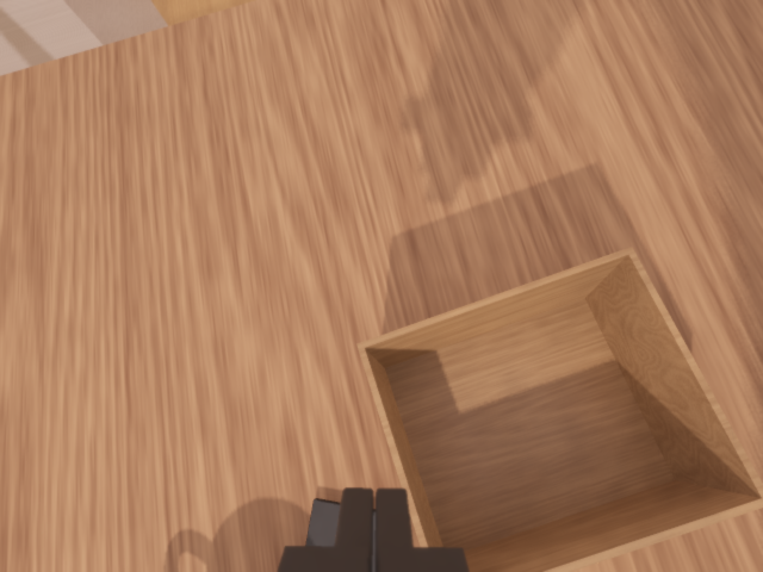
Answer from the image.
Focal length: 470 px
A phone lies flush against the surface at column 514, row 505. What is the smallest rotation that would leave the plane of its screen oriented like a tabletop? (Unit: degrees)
0 degrees

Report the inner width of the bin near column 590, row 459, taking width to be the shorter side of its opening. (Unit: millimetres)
123 mm

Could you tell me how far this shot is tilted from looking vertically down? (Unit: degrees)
19 degrees

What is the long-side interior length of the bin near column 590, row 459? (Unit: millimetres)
147 mm

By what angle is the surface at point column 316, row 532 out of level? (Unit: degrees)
0 degrees

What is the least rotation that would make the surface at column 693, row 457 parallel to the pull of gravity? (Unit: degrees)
0 degrees

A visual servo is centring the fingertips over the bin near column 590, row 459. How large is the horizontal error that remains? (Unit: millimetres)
77 mm

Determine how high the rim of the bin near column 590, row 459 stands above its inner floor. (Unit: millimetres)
85 mm

